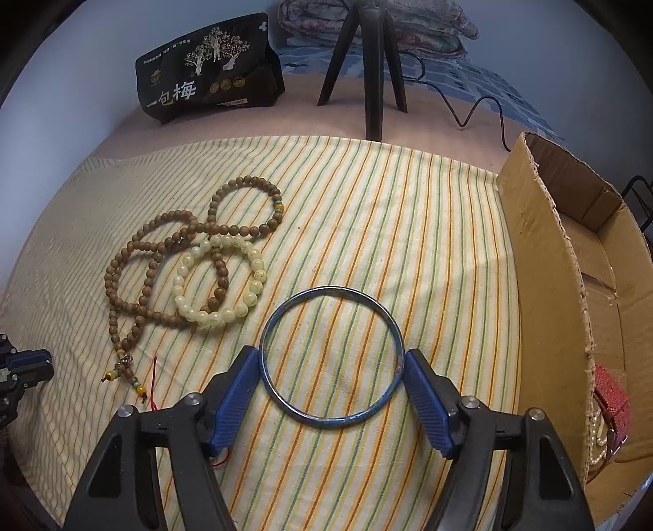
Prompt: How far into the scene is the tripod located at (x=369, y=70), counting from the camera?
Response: about 6.9 in

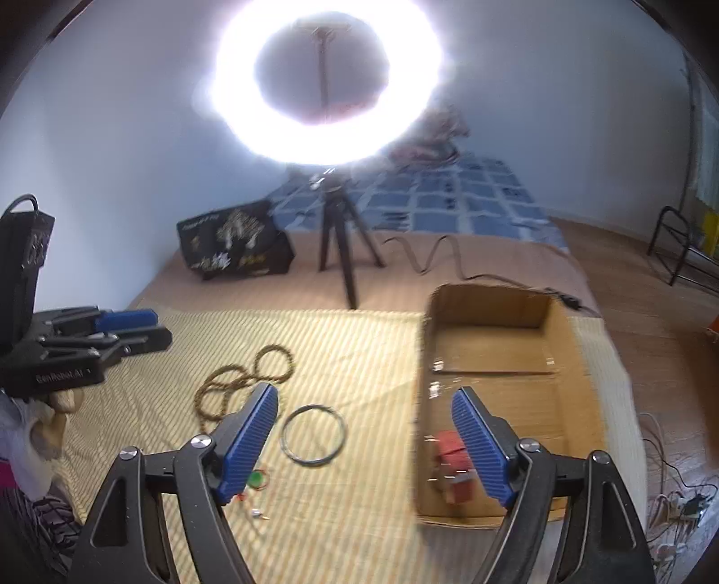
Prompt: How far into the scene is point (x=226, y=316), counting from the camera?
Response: about 16.9 in

